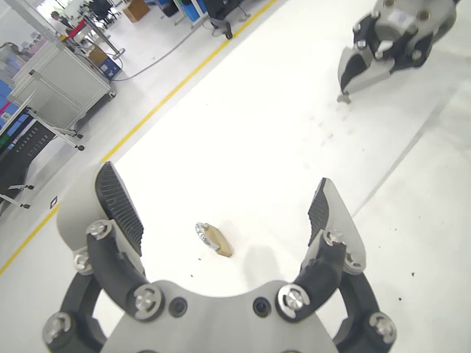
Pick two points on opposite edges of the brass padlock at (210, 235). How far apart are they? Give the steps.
Actual size ≈ 6.2 cm
Opposite edges: (197, 222), (231, 256)
Apparent size = √((231 - 197)² + (256 - 222)²) = 48 px
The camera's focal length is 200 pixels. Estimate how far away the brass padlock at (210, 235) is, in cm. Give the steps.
Distance from the camera = focal length × actual size / apparent size = 200 × 6.2 / 48 = 25.8 cm
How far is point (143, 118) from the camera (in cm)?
211.5
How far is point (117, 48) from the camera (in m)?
4.056
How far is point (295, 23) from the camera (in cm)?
43.7
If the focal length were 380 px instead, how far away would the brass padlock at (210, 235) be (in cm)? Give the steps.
Distance from the camera = focal length × actual size / apparent size = 380 × 6.2 / 48 = 49.1 cm
